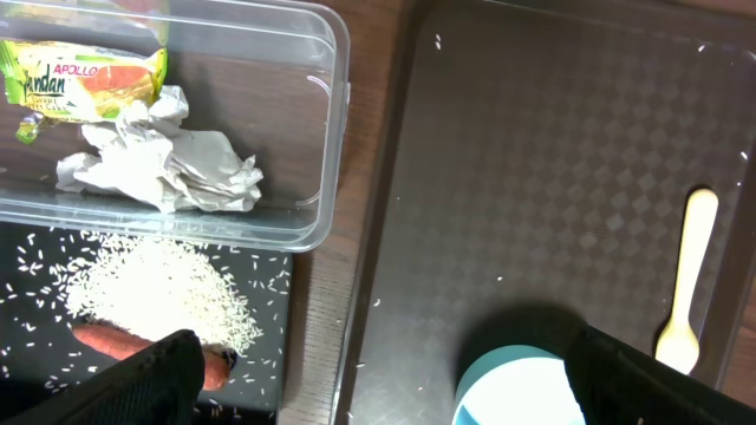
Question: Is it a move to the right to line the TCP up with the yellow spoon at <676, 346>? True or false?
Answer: true

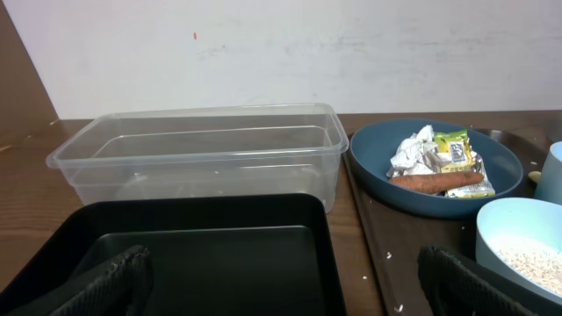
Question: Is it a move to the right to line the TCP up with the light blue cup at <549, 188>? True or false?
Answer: true

